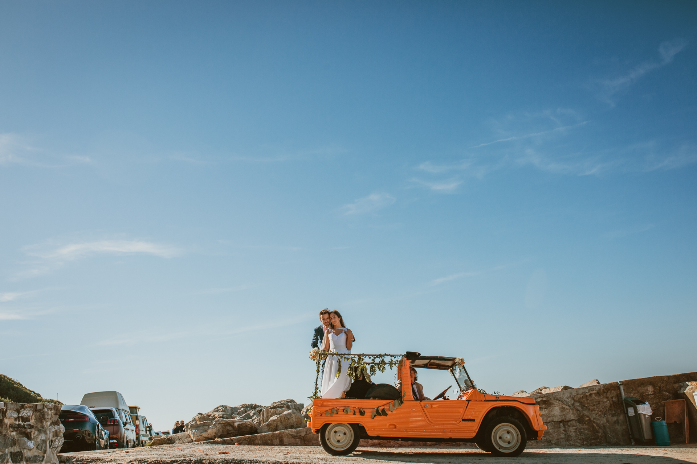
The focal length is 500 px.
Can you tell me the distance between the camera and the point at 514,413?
903 cm

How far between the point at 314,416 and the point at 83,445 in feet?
20.9

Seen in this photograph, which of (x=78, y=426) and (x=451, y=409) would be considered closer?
(x=451, y=409)

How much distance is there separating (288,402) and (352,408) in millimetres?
13729

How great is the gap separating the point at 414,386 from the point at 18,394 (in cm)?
2737

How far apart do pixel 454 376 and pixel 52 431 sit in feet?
21.5

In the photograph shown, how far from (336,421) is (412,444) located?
427 cm

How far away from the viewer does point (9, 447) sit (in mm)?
5414

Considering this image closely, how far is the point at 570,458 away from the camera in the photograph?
8312mm

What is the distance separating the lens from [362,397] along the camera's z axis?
9336 mm

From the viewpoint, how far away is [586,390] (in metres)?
12.0

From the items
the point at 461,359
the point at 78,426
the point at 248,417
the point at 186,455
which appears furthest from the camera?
the point at 248,417

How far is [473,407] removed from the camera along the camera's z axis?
348 inches

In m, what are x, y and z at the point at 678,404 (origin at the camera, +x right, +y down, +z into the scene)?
(7.59, 3.97, 11.49)

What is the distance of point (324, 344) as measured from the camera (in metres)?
10.2

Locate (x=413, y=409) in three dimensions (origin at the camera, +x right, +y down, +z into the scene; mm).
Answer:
(1147, 3133, 8797)

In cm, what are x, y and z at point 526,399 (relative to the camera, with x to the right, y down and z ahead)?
(326, 307, 914)

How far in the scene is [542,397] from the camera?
482 inches

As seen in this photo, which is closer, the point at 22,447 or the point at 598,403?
the point at 22,447

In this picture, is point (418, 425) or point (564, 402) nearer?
point (418, 425)

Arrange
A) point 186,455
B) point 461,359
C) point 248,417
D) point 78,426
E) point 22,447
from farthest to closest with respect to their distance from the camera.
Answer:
point 248,417 → point 78,426 → point 461,359 → point 186,455 → point 22,447

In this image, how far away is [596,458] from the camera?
27.3ft

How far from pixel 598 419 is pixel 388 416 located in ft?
20.3
